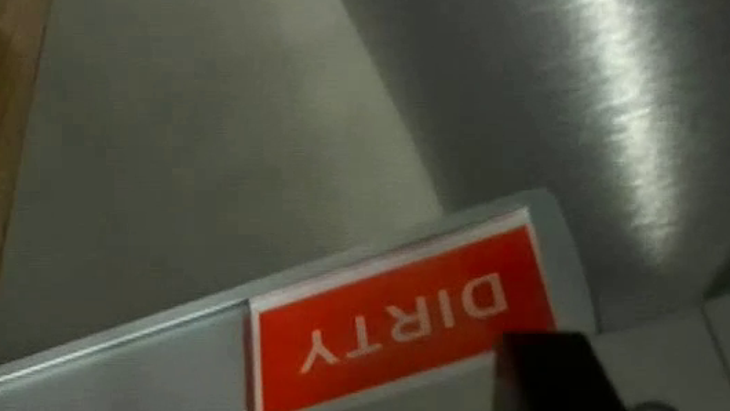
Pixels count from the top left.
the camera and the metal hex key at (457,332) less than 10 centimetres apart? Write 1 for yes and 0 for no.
I can't answer that: there isn't a metal hex key in the photo.
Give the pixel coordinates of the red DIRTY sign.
(404,317)
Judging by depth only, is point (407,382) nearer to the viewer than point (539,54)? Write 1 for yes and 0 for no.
1
